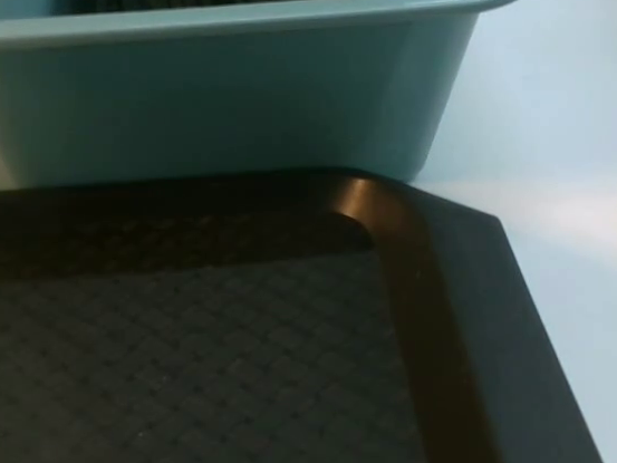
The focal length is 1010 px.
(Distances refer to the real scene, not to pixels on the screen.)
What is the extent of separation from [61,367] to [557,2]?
0.346 m

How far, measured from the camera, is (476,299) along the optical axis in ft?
1.001

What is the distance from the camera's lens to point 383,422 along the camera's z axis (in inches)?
12.01

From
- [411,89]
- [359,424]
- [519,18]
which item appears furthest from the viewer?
[519,18]

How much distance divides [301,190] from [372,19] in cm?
7.8

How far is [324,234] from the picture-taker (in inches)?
15.01

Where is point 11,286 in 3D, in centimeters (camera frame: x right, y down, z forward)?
(-10.8, 2.0, 36.4)

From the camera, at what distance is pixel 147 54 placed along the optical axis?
35.1 centimetres

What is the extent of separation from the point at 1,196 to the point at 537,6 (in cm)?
30.3

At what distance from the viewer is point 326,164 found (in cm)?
40.9

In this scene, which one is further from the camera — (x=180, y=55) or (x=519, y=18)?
(x=519, y=18)

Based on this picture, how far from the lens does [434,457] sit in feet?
0.961

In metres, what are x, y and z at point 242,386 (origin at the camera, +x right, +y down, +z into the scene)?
(-0.021, 0.050, 0.320)

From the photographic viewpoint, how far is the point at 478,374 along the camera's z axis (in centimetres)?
27.6

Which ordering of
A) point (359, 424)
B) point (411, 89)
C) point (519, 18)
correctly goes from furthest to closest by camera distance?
point (519, 18) → point (411, 89) → point (359, 424)

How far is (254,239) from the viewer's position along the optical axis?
381 millimetres

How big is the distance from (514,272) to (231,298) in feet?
0.327

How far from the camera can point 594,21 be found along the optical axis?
528 millimetres

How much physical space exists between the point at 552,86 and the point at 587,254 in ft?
0.411

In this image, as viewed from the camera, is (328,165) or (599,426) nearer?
(599,426)

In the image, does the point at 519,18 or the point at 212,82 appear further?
the point at 519,18

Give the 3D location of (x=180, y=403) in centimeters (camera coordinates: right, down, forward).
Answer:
(-4.0, 5.4, 31.5)

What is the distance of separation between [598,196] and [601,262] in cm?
4.2
